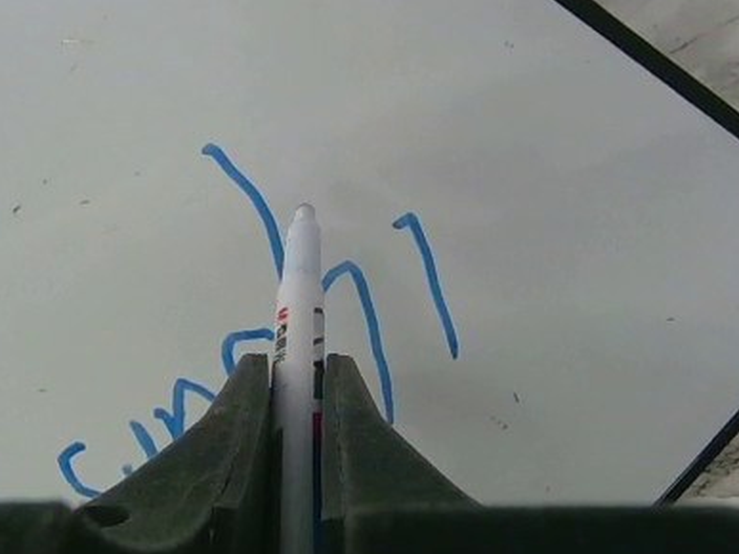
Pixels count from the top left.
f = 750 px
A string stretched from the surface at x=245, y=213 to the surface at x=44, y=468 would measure 4.2 inches.
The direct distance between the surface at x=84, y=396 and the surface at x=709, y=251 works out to 7.6 inches.
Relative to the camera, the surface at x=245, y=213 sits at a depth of 8.2 inches.
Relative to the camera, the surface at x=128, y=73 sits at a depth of 7.5 inches.
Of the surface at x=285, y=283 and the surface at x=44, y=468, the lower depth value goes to the surface at x=285, y=283.
